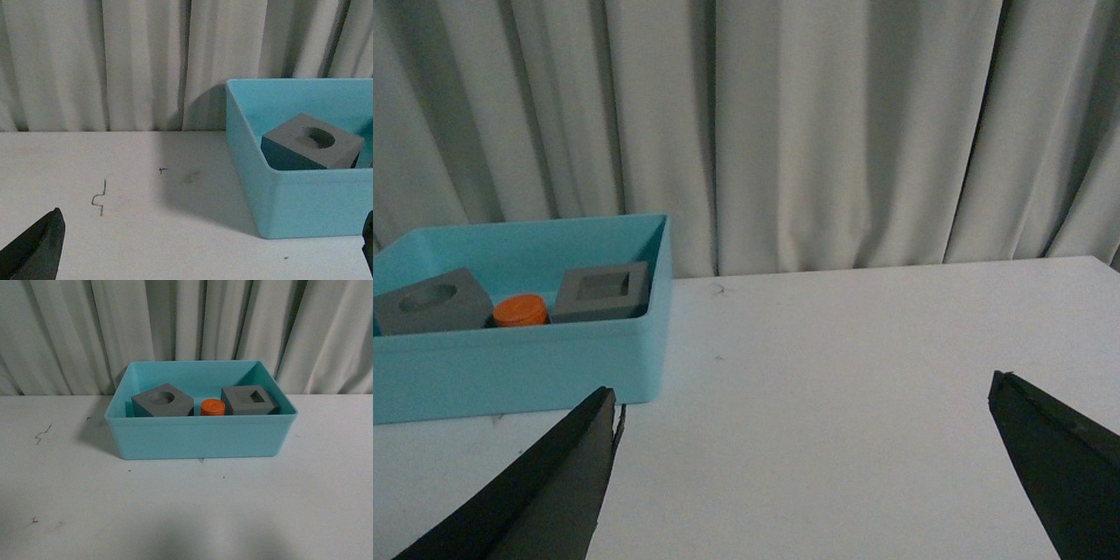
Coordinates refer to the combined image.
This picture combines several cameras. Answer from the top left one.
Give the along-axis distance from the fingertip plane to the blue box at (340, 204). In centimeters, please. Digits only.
22.5
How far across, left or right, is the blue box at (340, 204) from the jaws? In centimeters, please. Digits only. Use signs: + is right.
17.0
